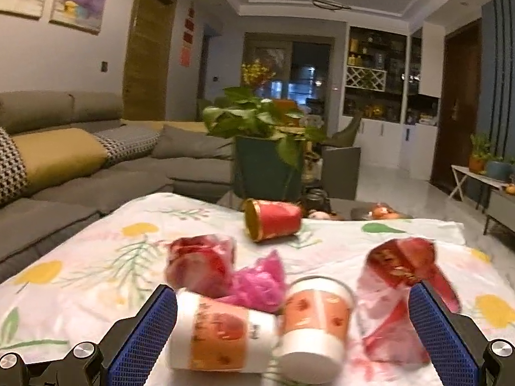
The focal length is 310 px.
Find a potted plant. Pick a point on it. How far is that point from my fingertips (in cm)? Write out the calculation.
Where the fingertips would meet: at (295, 285), depth ≈ 13.1 cm
Potted plant: at (267, 151), depth ≈ 66.8 cm
Forward = object depth - fingertip depth = 66.8 - 13.1 = 53.7 cm
Right of the fingertips ≈ -6.2 cm
Down from the fingertips ≈ -15.4 cm
Straight-line distance = √(forward² + right² + down²) = √(53.7² + (-6.2)² + (-15.4)²) = 56.2 cm
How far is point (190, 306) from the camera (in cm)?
21.7
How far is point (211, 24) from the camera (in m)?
4.146
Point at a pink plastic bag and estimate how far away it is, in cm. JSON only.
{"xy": [259, 284], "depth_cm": 29.6}
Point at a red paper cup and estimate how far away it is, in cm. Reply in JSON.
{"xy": [267, 219], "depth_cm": 48.2}
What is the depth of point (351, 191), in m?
2.359
